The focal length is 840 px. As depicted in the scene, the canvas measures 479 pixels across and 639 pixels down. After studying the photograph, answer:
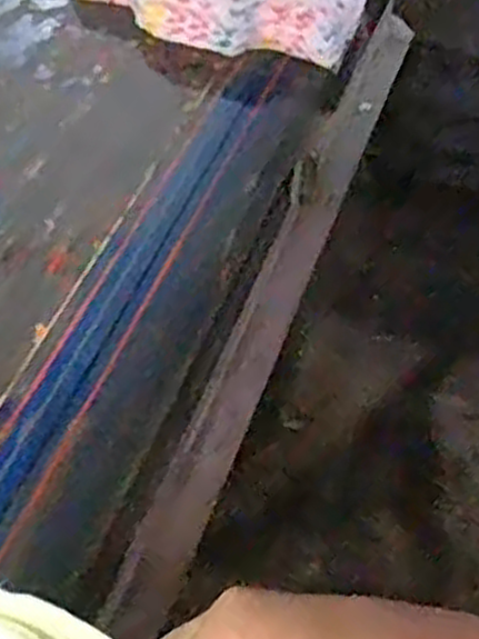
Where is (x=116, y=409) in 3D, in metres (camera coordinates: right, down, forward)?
(-0.099, 0.073, 0.687)

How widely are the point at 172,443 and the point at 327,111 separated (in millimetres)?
436

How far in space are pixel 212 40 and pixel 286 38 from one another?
85mm

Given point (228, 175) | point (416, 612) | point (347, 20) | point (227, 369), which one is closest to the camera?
point (416, 612)

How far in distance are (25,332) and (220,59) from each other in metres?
0.429

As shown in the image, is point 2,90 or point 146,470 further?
point 2,90

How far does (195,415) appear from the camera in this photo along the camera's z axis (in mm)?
707

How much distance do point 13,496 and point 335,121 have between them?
1.751 feet

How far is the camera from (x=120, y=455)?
67.9 centimetres

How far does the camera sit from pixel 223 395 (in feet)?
2.359

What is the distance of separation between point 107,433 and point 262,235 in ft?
0.849

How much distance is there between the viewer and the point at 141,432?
69.1 centimetres

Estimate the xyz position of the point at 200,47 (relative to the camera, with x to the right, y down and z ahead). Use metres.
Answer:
(-0.043, -0.309, 0.989)

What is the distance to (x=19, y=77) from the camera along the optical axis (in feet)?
3.144

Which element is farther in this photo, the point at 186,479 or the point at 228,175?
the point at 228,175

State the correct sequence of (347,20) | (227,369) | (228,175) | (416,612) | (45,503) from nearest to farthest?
(416,612)
(45,503)
(227,369)
(228,175)
(347,20)

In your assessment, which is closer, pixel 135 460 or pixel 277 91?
pixel 135 460

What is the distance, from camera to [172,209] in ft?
2.816

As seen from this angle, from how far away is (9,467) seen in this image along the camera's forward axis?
642mm

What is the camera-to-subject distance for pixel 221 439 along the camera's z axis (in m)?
0.711

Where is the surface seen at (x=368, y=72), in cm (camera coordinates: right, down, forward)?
(14.7, -28.0, 97.3)

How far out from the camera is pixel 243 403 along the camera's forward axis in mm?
725

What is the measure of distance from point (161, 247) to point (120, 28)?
1.154 feet
